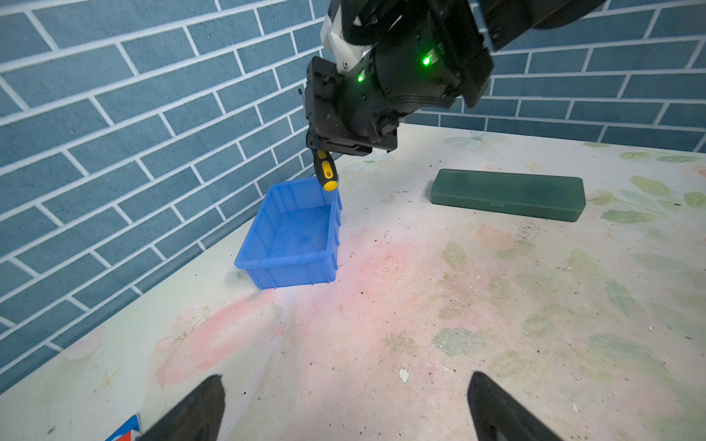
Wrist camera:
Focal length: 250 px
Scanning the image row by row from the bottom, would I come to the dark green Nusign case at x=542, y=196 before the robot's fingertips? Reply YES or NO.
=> NO.
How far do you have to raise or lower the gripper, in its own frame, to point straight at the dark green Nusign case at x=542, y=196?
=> 0.031 metres down.
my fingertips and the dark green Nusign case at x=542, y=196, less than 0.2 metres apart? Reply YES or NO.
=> NO.
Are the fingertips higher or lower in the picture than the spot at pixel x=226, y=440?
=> Higher.
